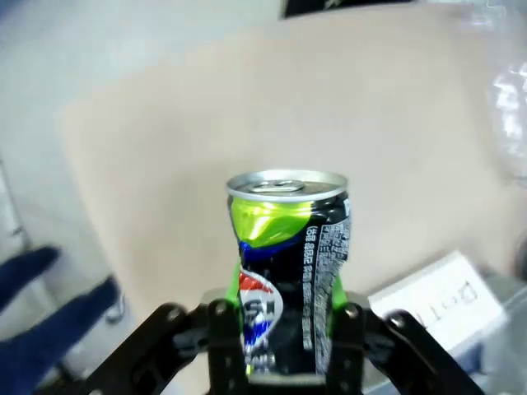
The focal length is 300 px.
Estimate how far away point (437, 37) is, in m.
0.257
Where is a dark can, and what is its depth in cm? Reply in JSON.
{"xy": [290, 214], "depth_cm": 10.7}
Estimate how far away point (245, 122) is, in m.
0.261
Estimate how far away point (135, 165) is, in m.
0.260
